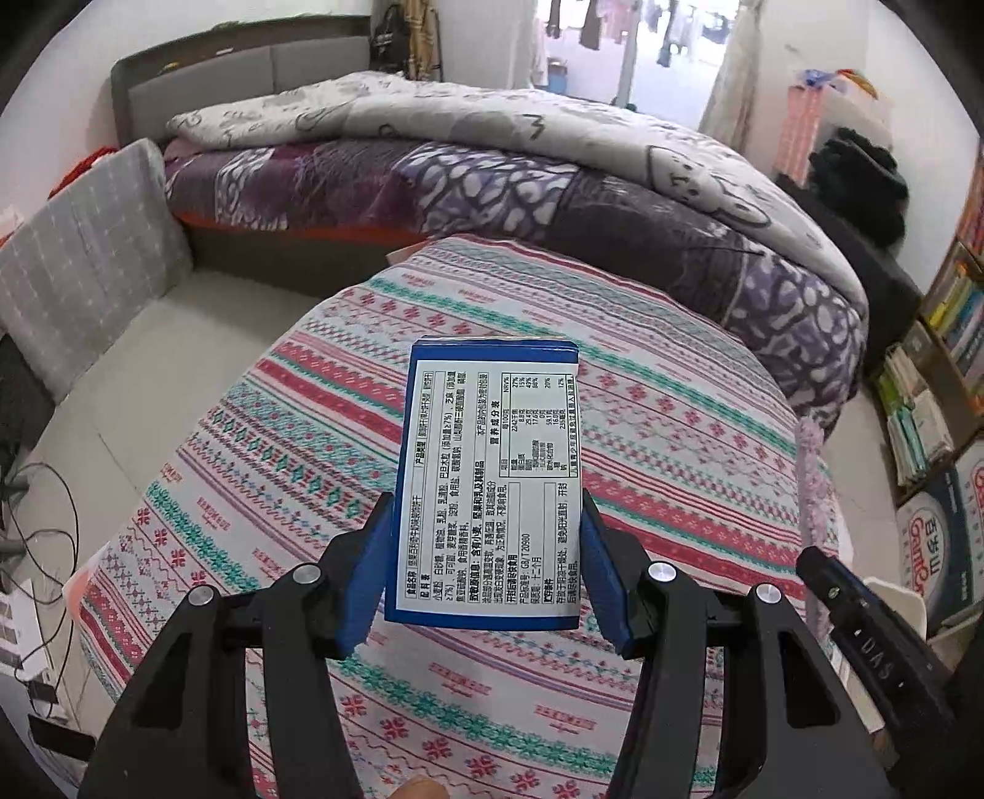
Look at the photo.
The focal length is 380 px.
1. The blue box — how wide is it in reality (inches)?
approx. 2.2 in
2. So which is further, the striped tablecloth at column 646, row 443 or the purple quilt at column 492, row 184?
the purple quilt
